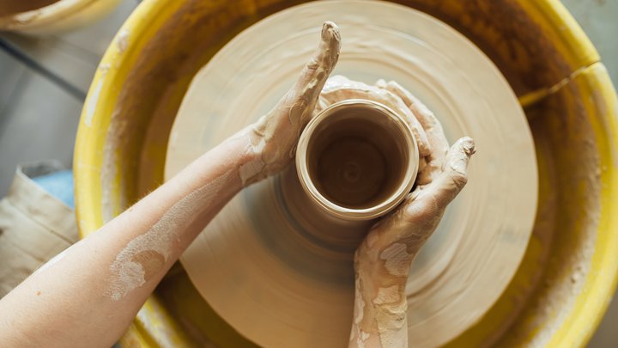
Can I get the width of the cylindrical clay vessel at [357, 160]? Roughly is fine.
10 centimeters.
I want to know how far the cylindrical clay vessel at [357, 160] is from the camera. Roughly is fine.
51 centimeters.
